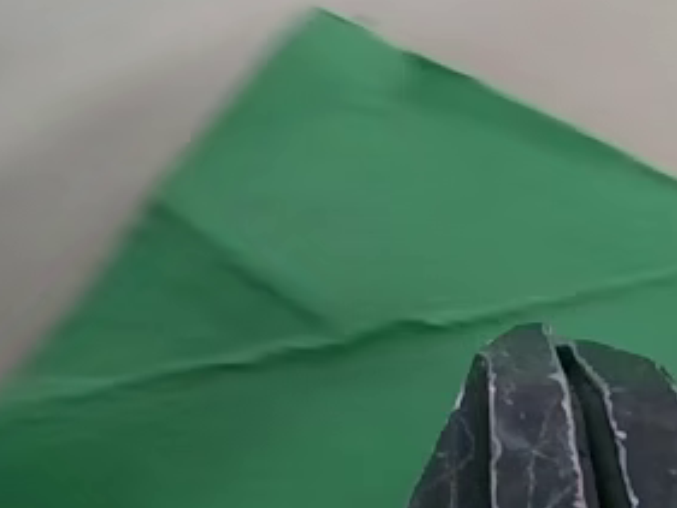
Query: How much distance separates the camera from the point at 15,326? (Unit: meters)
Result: 0.151
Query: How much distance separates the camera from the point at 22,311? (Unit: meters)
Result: 0.153
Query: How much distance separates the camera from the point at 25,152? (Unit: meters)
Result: 0.172
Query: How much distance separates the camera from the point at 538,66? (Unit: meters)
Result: 0.166
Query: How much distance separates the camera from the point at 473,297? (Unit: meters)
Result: 0.139
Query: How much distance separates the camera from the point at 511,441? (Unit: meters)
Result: 0.069
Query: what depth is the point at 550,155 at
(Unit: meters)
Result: 0.153
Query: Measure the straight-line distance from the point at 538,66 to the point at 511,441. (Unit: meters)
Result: 0.110
